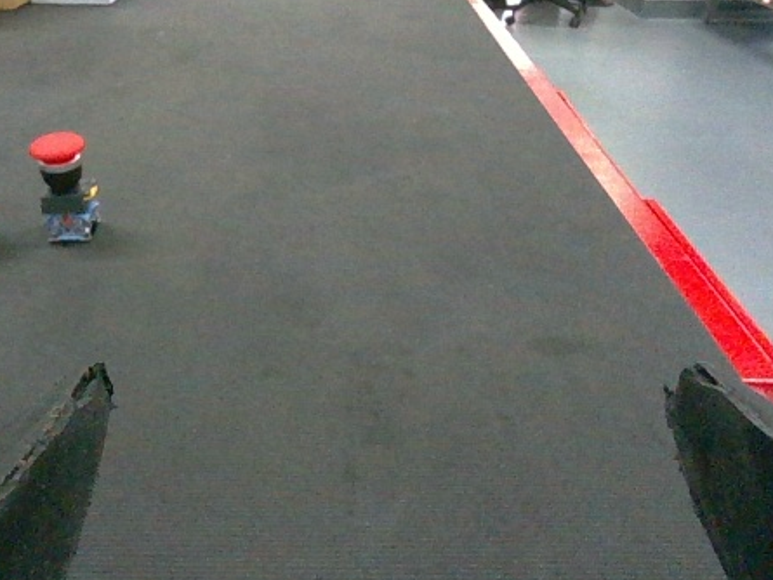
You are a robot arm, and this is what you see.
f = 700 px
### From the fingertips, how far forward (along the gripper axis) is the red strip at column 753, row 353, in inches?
10.4 in.

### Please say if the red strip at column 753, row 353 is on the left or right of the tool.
Right.

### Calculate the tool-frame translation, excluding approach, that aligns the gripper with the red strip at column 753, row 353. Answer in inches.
Right by 10.1 in, down by 8.5 in.

